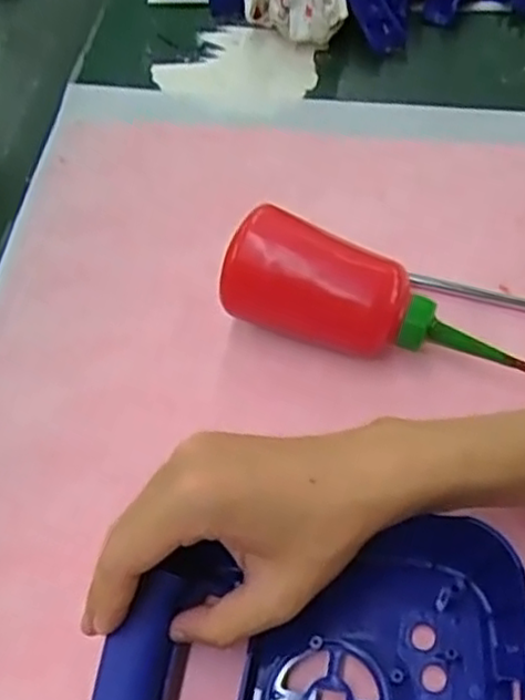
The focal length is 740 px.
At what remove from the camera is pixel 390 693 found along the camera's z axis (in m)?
0.317

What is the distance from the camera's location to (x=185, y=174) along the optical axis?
505 mm

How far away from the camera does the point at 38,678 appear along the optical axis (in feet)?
1.129

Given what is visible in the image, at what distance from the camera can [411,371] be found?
0.422 metres

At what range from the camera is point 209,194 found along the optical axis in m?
0.493

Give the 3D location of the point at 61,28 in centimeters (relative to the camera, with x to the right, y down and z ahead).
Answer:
(-15.5, -25.0, 61.3)

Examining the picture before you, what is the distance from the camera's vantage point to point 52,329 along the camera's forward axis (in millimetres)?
457

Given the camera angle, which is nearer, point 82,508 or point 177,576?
point 177,576

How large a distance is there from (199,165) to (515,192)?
210 mm

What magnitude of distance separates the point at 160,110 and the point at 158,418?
24.2 centimetres

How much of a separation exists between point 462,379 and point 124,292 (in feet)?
0.694

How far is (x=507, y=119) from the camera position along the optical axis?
518 millimetres

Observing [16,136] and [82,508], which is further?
[16,136]

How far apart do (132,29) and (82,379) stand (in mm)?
309

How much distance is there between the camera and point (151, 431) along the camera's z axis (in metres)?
0.416

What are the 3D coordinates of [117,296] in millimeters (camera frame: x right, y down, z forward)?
(-87, -32, 469)

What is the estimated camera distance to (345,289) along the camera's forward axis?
40.1 centimetres

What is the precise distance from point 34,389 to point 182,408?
84 mm

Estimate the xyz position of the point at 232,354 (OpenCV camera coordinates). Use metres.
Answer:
(-0.017, 0.003, 0.438)

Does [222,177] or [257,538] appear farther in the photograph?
[222,177]

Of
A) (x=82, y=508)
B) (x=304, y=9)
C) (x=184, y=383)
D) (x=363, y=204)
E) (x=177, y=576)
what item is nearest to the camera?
(x=177, y=576)

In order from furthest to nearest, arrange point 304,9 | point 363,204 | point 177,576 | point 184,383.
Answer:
1. point 304,9
2. point 363,204
3. point 184,383
4. point 177,576

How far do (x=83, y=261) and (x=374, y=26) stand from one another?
28.1cm
